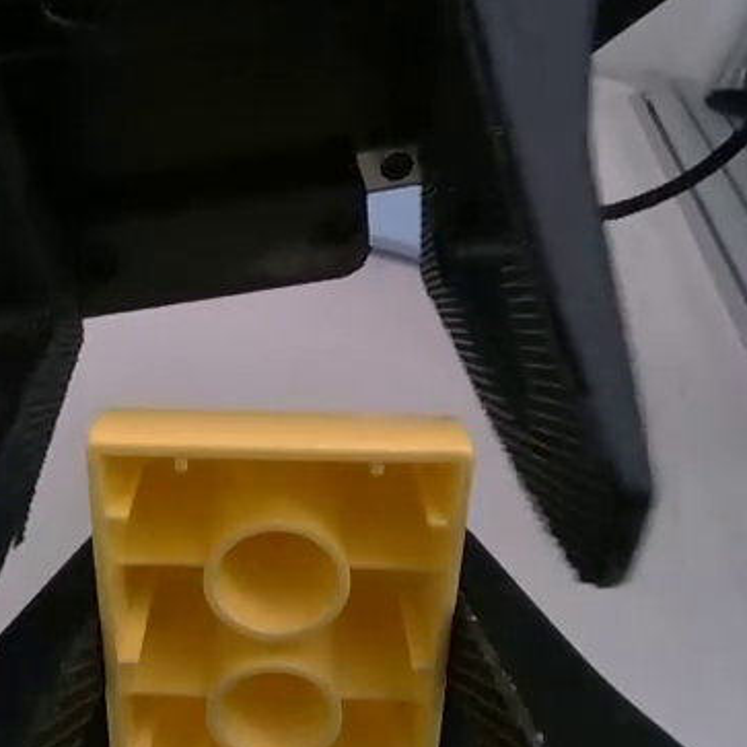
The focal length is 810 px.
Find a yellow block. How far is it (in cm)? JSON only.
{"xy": [282, 478], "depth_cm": 7.6}
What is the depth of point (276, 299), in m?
0.468
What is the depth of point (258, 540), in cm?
7.7
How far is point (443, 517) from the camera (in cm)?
7.3
